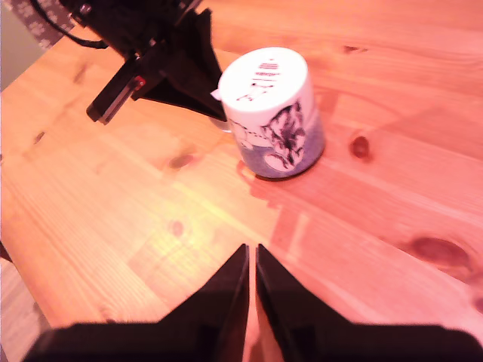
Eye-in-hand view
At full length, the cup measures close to 4.4 inches.
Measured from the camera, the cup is 10.2 inches away.
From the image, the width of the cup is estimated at 2.8 inches.
